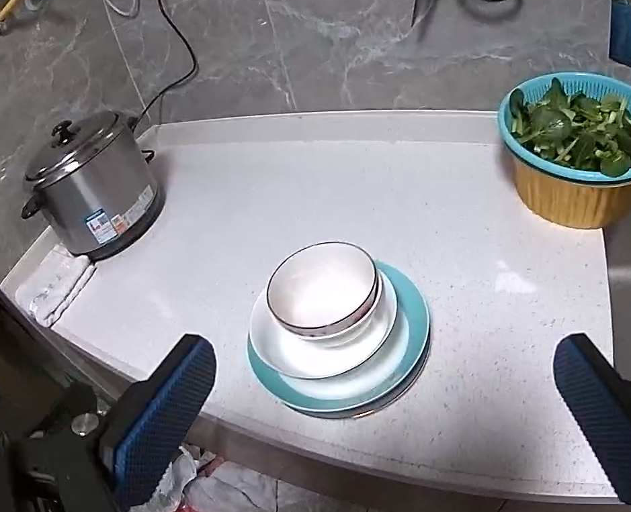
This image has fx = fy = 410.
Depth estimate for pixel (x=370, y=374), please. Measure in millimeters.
Approximately 401mm.
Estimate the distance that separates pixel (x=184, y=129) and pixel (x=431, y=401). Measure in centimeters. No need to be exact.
Approximately 86cm.
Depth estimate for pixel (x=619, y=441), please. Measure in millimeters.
Approximately 66mm.
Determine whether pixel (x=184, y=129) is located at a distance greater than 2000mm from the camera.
No.
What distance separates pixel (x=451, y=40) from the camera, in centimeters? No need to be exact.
Approximately 60cm.
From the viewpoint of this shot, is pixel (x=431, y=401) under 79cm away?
Yes.
